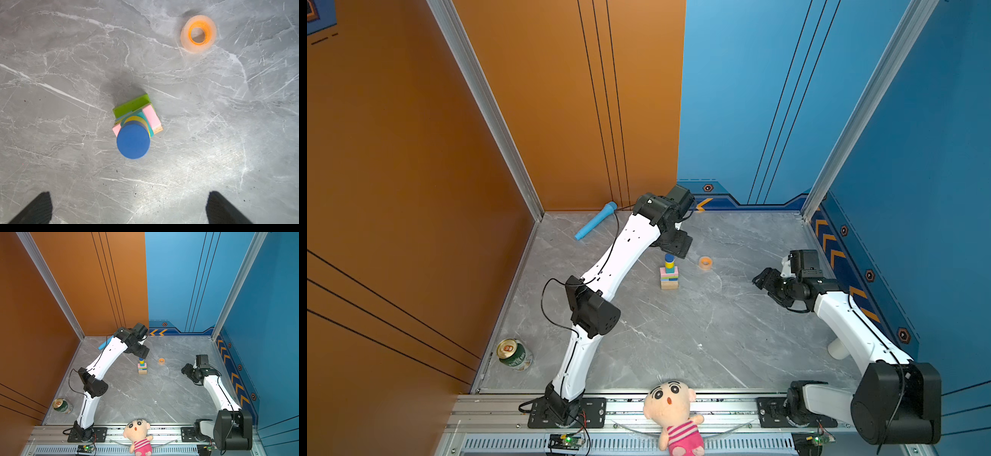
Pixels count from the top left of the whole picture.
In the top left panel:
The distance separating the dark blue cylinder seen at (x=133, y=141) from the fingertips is 6 cm.
